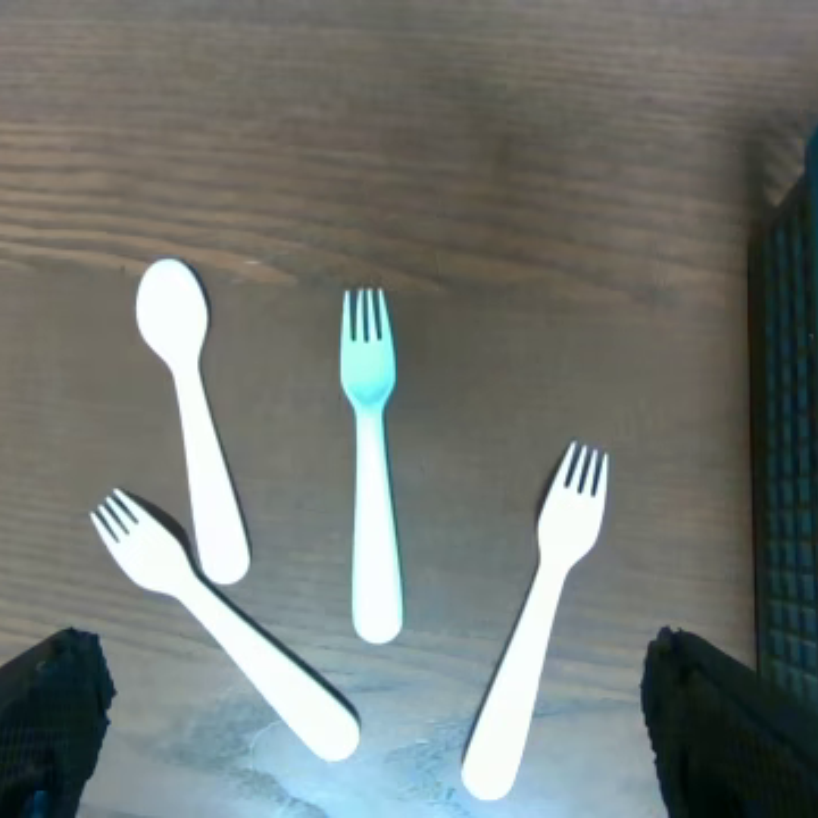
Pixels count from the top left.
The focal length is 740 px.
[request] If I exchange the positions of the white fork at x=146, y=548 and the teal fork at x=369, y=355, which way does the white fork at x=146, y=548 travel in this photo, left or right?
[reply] right
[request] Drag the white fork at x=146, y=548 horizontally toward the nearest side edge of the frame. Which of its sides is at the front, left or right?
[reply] left
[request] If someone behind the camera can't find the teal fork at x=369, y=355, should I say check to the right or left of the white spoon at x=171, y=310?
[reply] right
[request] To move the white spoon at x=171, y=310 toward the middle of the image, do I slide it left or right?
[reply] right
